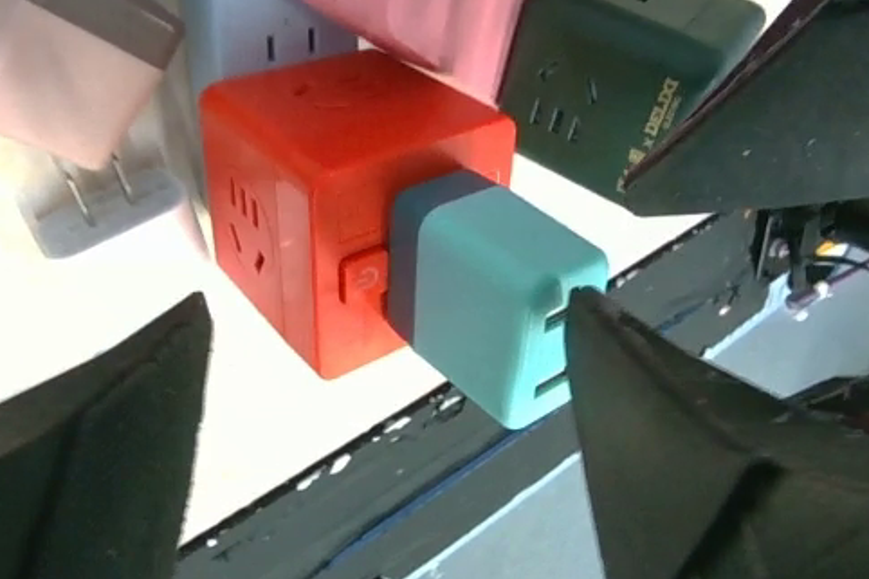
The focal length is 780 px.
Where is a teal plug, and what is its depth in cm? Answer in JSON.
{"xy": [496, 300], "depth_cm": 15.6}
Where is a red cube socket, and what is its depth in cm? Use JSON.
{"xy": [338, 188], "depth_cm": 16.7}
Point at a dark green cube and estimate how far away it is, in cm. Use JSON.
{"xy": [615, 64], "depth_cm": 21.1}
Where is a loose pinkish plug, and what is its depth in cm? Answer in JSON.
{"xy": [67, 44], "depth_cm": 17.9}
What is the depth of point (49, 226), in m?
0.215
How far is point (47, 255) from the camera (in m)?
0.206
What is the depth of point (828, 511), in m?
0.063
